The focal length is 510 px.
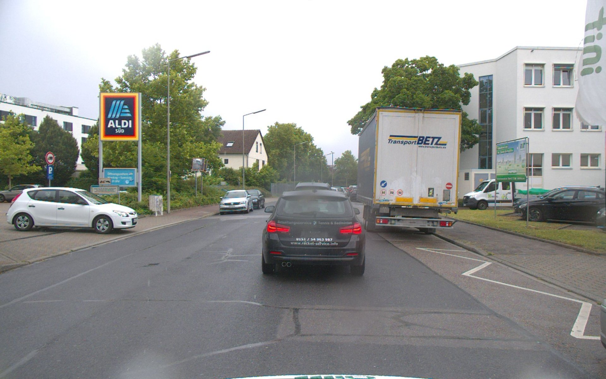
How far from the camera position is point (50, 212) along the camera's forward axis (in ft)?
57.0

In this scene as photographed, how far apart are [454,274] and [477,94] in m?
42.9

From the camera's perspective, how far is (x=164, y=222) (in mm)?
23787

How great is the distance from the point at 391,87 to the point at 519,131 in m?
11.5

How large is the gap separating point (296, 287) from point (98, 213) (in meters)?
12.0

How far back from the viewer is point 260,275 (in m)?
8.64

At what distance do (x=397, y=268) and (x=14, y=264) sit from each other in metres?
8.03

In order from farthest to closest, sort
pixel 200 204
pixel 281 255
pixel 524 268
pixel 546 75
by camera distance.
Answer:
pixel 546 75 → pixel 200 204 → pixel 524 268 → pixel 281 255

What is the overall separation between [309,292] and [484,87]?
52.7 meters

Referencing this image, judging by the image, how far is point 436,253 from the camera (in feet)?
40.9

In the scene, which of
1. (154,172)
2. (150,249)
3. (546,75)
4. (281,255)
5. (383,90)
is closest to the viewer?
(281,255)

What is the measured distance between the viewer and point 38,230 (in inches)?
718

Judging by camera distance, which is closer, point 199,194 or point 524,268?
point 524,268

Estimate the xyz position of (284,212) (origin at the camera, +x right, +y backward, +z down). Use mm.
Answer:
(-380, -8120, 389)

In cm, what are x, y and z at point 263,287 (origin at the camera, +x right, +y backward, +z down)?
(-67, -768, 146)

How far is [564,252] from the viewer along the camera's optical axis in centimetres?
1236

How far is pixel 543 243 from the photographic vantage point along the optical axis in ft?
45.3

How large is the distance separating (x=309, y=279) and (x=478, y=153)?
44.1 metres

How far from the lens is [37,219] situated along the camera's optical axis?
17.4 meters

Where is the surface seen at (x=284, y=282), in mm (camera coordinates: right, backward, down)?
(-381, -8160, 1458)

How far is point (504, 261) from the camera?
1152cm

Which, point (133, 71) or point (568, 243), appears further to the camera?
point (133, 71)
